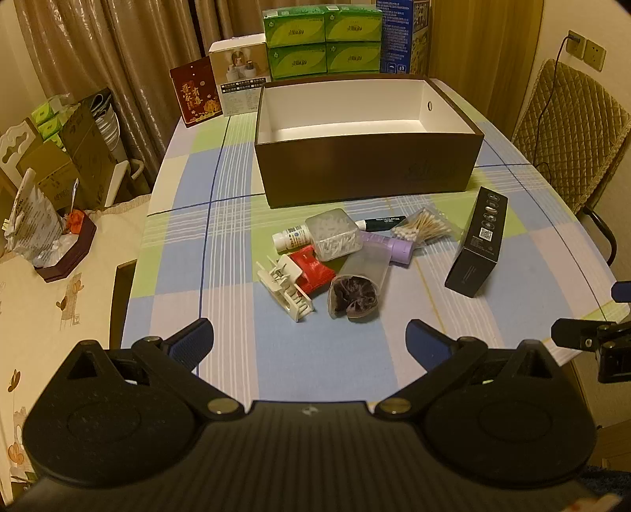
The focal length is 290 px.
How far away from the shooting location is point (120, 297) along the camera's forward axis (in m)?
0.545

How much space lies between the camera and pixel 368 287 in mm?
308

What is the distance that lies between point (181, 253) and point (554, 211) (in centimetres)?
66.2

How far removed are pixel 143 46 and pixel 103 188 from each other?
805 mm

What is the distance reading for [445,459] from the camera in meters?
0.041

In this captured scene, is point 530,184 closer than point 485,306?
No

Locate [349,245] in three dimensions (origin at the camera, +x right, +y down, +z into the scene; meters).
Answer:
(0.048, -0.006, 0.350)

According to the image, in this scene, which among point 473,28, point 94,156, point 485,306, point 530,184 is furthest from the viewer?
point 94,156

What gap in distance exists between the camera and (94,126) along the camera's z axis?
3.303ft

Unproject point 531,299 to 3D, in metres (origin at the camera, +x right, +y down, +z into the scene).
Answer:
(0.307, 0.068, 0.316)

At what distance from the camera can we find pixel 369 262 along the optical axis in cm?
33.6

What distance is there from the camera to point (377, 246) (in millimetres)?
360

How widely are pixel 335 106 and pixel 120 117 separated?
141.0cm

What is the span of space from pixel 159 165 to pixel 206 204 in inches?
57.57

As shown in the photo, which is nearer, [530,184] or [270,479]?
[270,479]

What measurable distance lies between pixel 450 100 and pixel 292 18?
1.214 feet

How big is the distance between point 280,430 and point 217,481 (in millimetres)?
18

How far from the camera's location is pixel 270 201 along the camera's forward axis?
17.66 inches

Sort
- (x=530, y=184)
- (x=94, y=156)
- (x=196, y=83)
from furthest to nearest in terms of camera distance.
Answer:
(x=94, y=156), (x=196, y=83), (x=530, y=184)

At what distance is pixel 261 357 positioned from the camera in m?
0.312

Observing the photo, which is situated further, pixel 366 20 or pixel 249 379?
pixel 366 20

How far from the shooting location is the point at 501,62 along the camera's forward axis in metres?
0.719

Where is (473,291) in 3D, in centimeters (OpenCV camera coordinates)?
(20.4, 5.1, 32.1)
